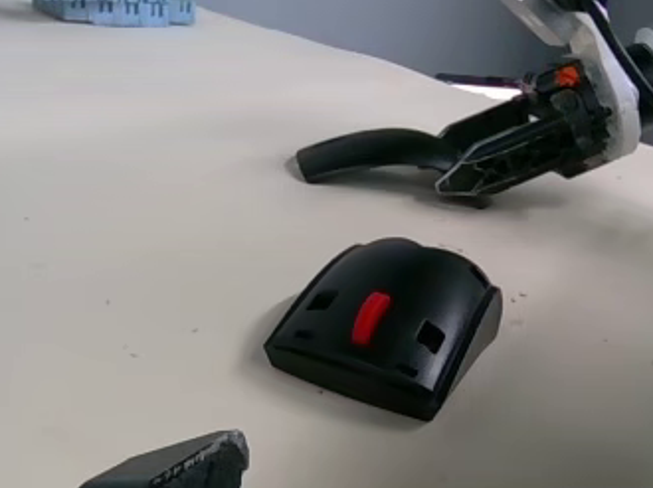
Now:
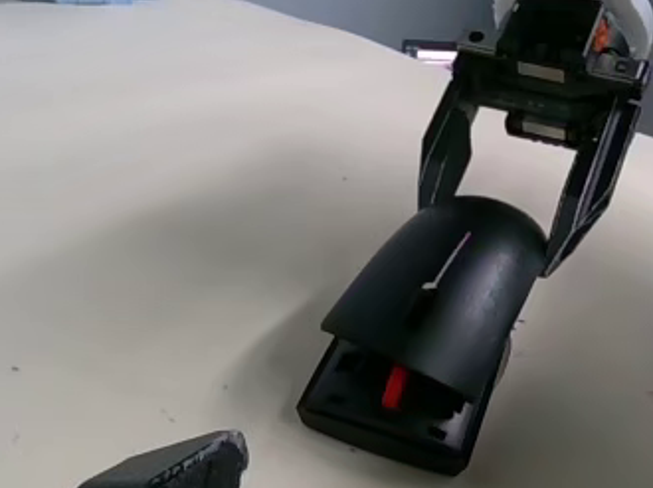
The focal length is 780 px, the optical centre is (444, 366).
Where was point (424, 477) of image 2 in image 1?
[394, 418]
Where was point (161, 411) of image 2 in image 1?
[122, 346]
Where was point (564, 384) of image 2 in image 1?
[562, 349]
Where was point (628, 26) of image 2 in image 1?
moved
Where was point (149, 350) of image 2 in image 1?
[121, 295]
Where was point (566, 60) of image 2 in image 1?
moved
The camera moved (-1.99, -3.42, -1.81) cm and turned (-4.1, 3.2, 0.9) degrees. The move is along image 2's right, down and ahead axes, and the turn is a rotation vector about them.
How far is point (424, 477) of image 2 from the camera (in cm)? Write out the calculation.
In image 1: (394, 418)
Lens distortion: small
Without the rotation = (394, 418) rotated by (4.1, -3.2, -0.9) degrees = (351, 363)
Disparity in y = 363 - 477 = -114 px
Pixels from centre = 363 - 366 = -3 px
Depth = (focal length * move down - pixels from centre * move ahead) / disparity = (780 * (-3.42) - (-3) * (-1.81)) / (-114) = (-2667.6 - 5.43) / (-114) = -2673.03 / (-114) = 23.4 cm
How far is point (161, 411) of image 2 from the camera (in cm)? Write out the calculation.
In image 1: (122, 346)
Lens distortion: small
Without the rotation = (122, 346) rotated by (4.1, -3.2, -0.9) degrees = (68, 294)
Disparity in y = 294 - 411 = -117 px
Pixels from centre = 294 - 366 = -72 px
Depth = (focal length * move down - pixels from centre * move ahead) / disparity = (780 * (-3.42) - (-72) * (-1.81)) / (-117) = (-2667.6 - 130.32) / (-117) = -2797.92 / (-117) = 23.9 cm
